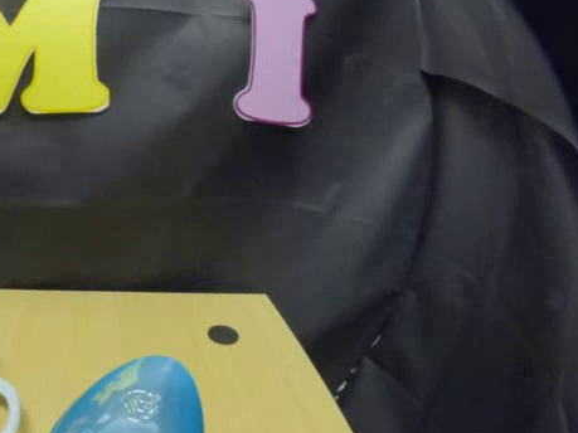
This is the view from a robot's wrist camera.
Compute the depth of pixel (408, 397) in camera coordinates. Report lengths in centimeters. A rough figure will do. 100 cm
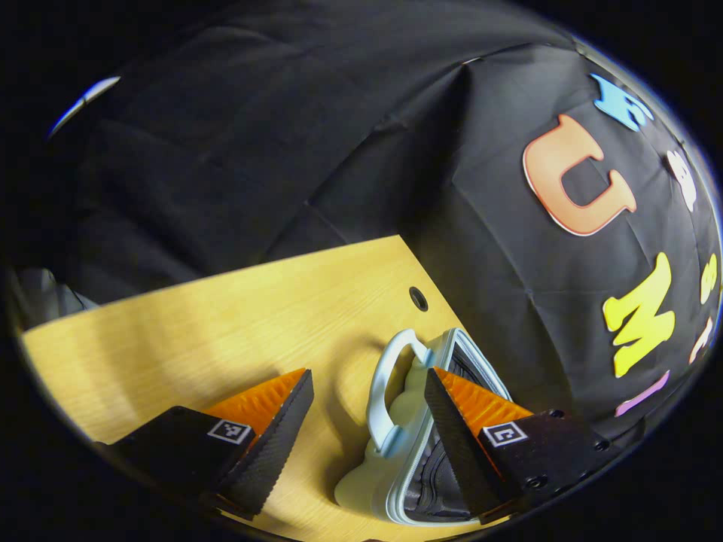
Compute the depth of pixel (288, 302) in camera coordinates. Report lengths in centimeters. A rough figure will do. 18 cm
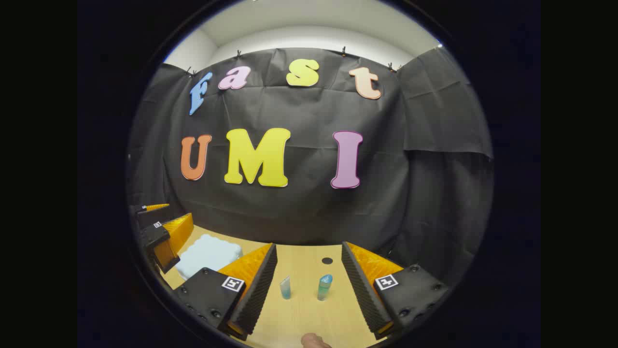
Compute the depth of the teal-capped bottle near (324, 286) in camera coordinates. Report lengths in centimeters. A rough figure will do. 38 cm
